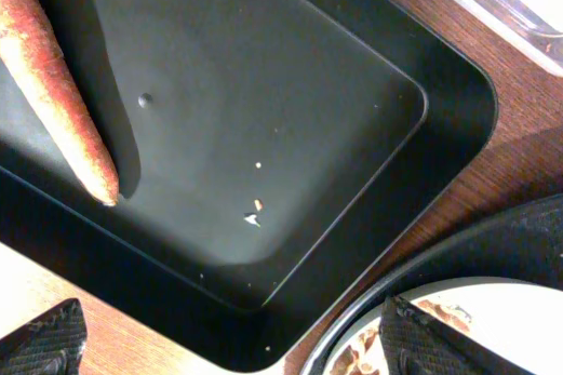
The sideways and vertical offset from the gripper's axis to the carrot at <10, 18> is 96 millimeters to the left and 73 millimeters up.
The carrot at <10, 18> lies ahead of the gripper tips, along the gripper axis, by 95 millimeters.
